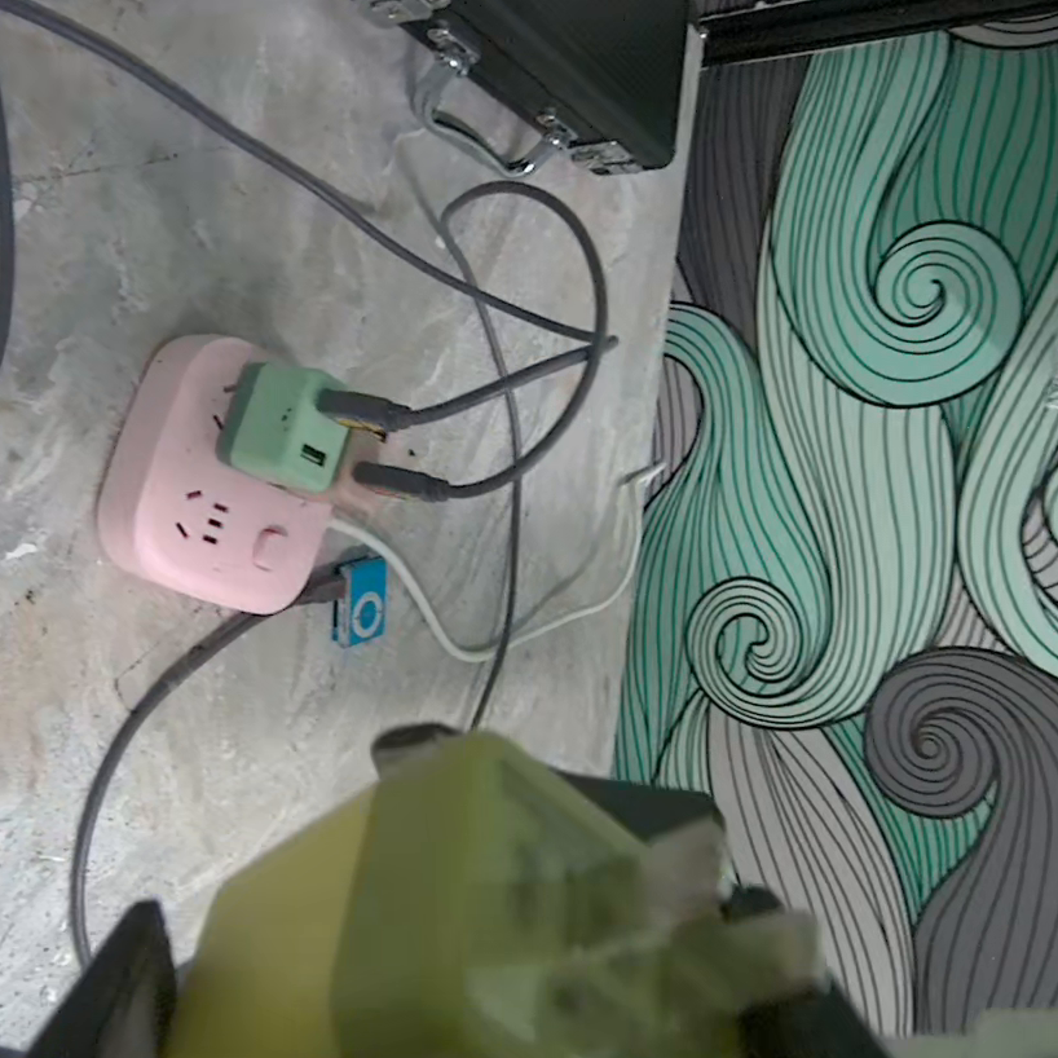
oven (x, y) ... no oven in this image
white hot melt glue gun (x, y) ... not in the image
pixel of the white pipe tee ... white pipe tee not visible
